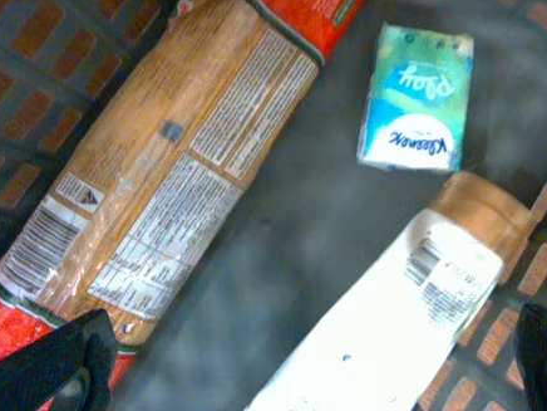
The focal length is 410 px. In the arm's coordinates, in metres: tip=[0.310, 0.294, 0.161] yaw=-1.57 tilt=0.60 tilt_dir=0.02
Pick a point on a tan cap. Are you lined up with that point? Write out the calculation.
Tan cap: pixel (473, 202)
Going straight down, the gripper lands at: (318, 279)
Error right in the picture ≈ 0.076 m
Error up in the picture ≈ 0.041 m
Picture right, in the arm's axes = (cos(yaw), sin(yaw)) = (cos(-1.57), sin(-1.57)) = (0.001, -1.000)
Picture up, in the arm's axes = (-sin(yaw), cos(yaw)) = (1.000, 0.001)
Move = error right × picture right + error up × picture up = 0.076 × (0.001, -1.000) + 0.041 × (1.000, 0.001) = (0.041, -0.076) m
New position = tip + move = (0.310, 0.294) + (0.041, -0.076) = (0.351, 0.218) m
Distance to move = √(0.041² + (-0.076)²) = 0.086 m
Lined up (within 0.02 m)? 0.086 ≥ 0.02, so no
